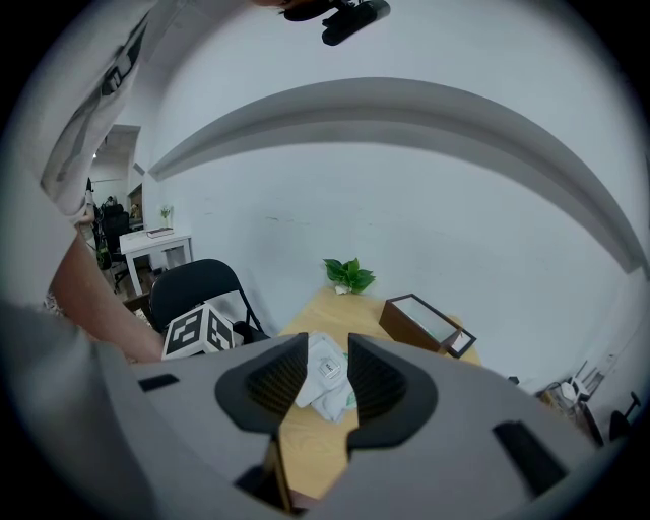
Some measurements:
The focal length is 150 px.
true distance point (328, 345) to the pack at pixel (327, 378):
7.7 centimetres
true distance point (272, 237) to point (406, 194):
64.3 centimetres
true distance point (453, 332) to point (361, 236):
45.0 centimetres
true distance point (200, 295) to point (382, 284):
85.0 centimetres
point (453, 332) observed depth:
32.2 centimetres
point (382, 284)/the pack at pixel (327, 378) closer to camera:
the pack at pixel (327, 378)
